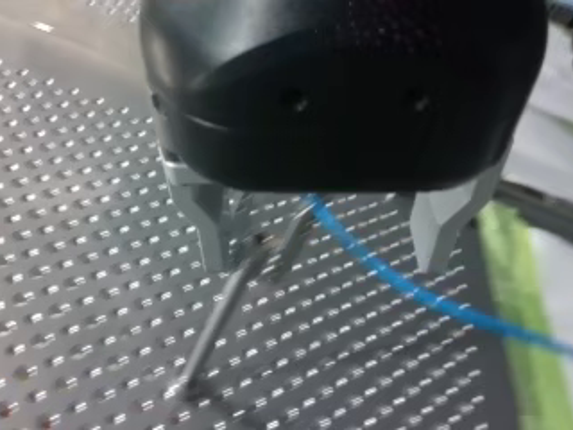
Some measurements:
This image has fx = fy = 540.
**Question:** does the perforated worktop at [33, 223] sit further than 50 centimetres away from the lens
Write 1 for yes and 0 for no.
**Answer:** 0

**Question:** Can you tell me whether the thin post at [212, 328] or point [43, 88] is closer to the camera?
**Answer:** the thin post at [212, 328]

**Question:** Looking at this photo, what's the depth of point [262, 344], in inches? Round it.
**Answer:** 13 inches

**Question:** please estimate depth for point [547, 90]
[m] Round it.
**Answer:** 0.83 metres

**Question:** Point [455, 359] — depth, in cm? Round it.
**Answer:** 38 centimetres

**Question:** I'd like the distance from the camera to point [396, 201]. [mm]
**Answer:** 486 millimetres

